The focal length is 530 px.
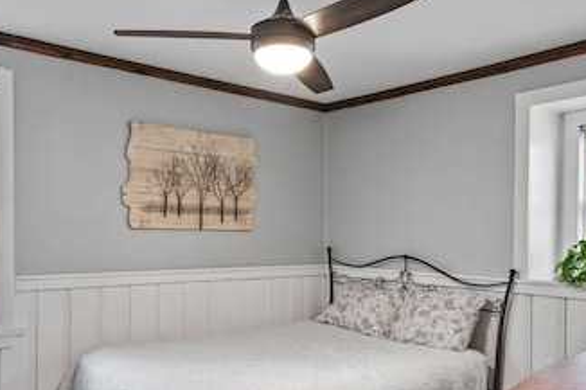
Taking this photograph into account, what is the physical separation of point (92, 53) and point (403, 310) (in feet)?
8.45

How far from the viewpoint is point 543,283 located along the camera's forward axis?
318 centimetres

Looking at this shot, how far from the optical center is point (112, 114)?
346 centimetres

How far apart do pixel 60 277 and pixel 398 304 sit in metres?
2.19

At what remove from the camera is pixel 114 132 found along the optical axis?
346 centimetres

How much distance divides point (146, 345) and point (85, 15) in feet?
6.05

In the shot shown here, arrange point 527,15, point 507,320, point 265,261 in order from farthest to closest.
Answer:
1. point 265,261
2. point 507,320
3. point 527,15

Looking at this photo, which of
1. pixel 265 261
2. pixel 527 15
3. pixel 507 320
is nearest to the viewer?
pixel 527 15

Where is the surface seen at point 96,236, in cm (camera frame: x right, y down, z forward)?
(-124, 27, 334)

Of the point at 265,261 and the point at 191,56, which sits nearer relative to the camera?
the point at 191,56

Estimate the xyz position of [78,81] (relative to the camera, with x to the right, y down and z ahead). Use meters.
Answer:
(-1.31, -0.68, 3.34)

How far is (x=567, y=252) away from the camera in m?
3.38

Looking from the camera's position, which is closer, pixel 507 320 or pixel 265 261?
pixel 507 320

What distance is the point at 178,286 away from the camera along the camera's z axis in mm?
3637

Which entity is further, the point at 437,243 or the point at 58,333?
the point at 437,243

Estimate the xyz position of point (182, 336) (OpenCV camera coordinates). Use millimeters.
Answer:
(-736, 952, 3474)

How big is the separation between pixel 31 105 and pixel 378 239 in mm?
2557

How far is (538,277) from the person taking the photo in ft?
10.8

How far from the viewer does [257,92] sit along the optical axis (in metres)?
4.16

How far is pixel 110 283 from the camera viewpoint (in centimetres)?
333

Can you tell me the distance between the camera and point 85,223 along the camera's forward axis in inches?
130

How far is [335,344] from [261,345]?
1.52 feet

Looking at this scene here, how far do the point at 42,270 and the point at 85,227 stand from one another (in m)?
0.36
